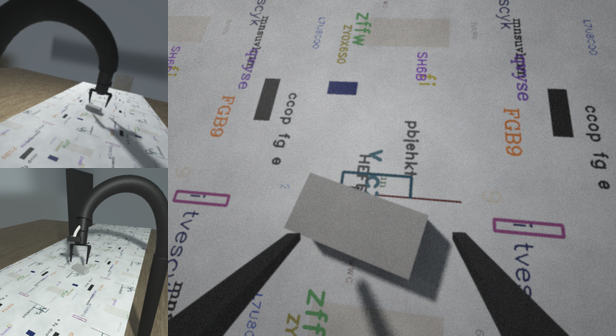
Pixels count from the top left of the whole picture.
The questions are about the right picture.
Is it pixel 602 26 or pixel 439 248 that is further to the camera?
pixel 602 26

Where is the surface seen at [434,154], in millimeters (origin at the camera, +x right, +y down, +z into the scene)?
(33, -10, 154)

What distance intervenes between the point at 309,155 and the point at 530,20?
0.230 meters

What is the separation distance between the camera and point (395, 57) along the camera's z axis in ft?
0.591

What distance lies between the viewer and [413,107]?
0.544ft

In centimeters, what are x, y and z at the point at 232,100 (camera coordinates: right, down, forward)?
(-14.3, -6.1, 17.9)

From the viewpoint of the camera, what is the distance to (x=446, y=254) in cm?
13.5

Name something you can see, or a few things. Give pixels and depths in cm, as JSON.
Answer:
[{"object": "block", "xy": [358, 224], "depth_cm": 12.0}]

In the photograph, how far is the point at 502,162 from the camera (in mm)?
150

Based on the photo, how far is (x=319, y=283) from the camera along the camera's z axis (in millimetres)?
136

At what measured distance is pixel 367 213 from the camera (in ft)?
0.399

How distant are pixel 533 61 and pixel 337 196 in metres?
0.196

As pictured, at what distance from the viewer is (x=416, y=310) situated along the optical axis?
128 mm

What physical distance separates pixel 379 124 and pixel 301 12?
15.1 centimetres

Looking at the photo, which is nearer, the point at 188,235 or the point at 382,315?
the point at 382,315

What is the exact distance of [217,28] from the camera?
0.666 feet

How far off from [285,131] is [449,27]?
0.575 ft

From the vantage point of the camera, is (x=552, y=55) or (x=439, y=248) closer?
(x=439, y=248)
